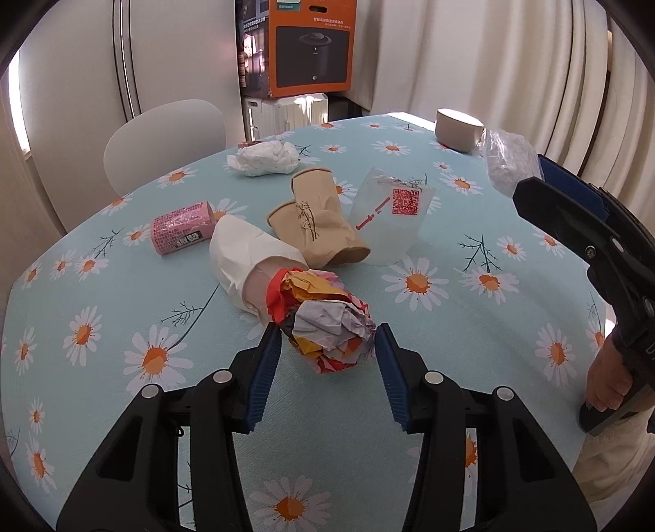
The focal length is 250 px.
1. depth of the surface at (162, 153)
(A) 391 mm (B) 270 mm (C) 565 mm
(C)
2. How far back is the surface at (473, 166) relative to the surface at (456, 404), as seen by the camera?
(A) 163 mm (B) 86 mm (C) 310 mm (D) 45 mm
(C)
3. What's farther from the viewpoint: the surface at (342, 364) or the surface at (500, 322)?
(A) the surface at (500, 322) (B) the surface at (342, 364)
(A)
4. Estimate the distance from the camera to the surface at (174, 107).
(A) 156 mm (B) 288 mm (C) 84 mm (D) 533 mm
(D)
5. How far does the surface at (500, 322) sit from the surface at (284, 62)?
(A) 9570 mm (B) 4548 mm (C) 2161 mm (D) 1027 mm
(D)
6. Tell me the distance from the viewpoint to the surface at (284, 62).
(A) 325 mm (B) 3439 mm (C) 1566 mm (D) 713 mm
(D)
